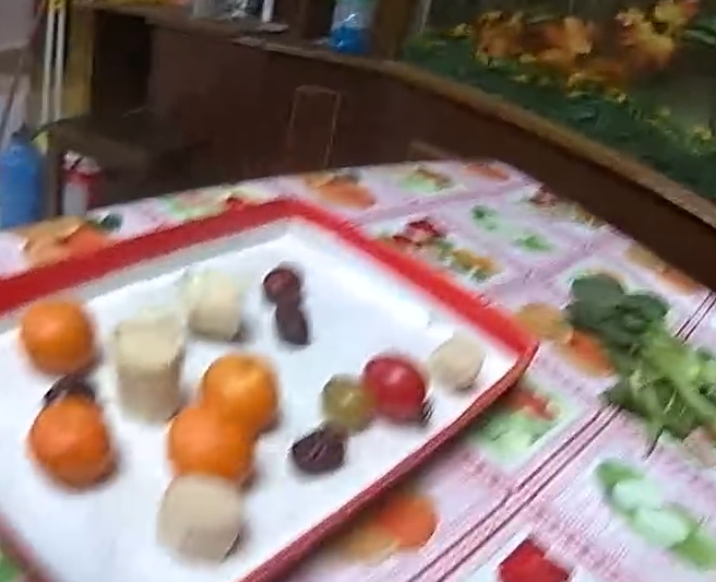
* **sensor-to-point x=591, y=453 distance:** 34.6 cm.
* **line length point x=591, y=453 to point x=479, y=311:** 10.5 cm.
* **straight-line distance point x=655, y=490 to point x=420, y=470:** 14.3 cm.
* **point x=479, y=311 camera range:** 39.7 cm.
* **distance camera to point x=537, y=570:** 26.2 cm.
